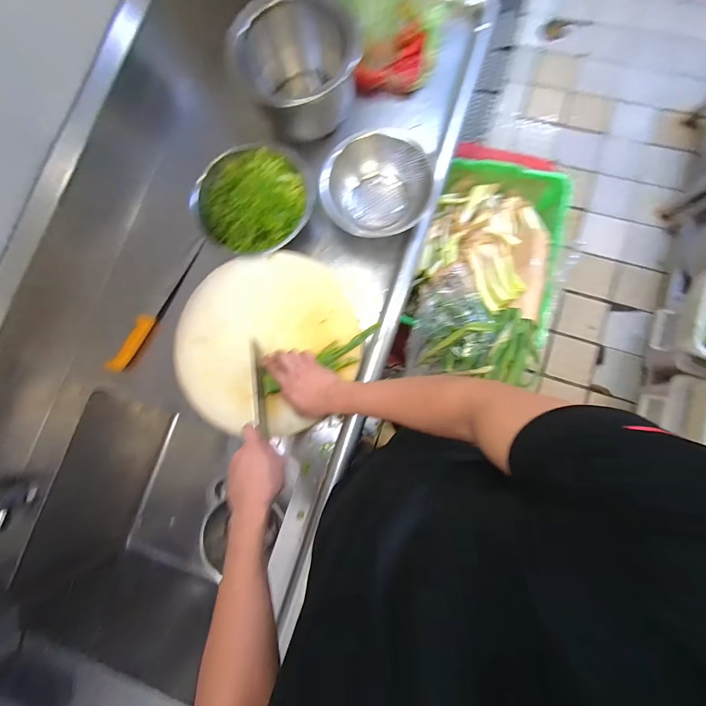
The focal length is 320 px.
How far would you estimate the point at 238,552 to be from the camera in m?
0.410

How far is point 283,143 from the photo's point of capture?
80.3 centimetres

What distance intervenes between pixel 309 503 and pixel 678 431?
1.162 meters

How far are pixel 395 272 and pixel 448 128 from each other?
349 millimetres

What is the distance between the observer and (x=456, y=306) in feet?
2.293

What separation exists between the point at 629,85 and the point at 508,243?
5.261 feet

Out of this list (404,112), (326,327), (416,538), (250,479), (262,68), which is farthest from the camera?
(404,112)

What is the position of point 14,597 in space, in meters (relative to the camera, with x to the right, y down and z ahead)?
(-0.688, 0.495, 0.656)

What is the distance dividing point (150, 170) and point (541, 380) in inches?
59.95

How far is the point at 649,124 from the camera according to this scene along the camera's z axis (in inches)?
56.26

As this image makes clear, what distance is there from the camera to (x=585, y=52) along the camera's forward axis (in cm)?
161.6

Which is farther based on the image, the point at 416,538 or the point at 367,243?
the point at 367,243

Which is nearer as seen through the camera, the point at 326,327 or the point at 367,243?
the point at 326,327

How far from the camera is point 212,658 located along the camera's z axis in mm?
359

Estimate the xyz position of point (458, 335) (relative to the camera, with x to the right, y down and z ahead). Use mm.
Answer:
(230, -37, 704)

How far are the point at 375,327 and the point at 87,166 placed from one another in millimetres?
665

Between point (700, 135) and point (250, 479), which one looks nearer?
point (250, 479)

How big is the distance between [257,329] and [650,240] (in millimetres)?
1695

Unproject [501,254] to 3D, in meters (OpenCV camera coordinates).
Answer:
(0.378, -0.251, 0.821)

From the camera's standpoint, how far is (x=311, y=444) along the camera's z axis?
66.6cm

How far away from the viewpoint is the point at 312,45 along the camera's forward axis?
69.7cm

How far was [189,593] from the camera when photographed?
0.780m

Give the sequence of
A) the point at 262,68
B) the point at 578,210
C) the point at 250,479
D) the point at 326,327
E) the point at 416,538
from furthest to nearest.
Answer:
the point at 578,210, the point at 262,68, the point at 326,327, the point at 250,479, the point at 416,538
